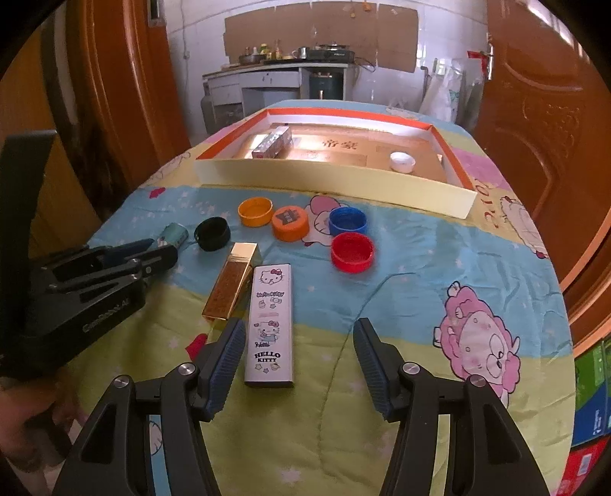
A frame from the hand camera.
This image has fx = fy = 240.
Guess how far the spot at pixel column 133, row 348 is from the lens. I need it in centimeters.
approximately 12.5 centimeters
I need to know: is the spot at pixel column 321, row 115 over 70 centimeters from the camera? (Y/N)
N
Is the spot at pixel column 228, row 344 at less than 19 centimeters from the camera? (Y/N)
Y
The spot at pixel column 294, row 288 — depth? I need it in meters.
approximately 0.153 meters
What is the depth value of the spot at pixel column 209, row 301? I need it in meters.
approximately 0.132 meters
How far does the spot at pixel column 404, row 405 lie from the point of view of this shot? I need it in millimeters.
approximately 61 millimeters
